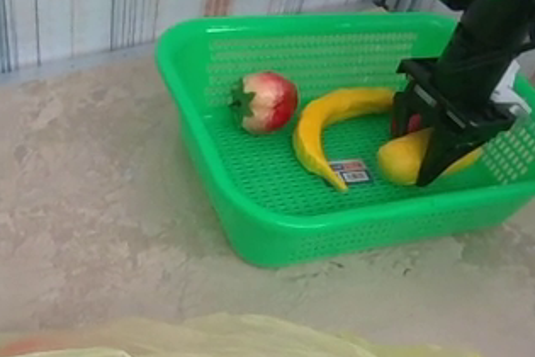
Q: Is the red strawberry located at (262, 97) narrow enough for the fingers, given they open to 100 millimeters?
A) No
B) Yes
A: B) Yes
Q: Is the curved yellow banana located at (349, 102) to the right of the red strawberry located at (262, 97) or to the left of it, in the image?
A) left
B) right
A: B) right
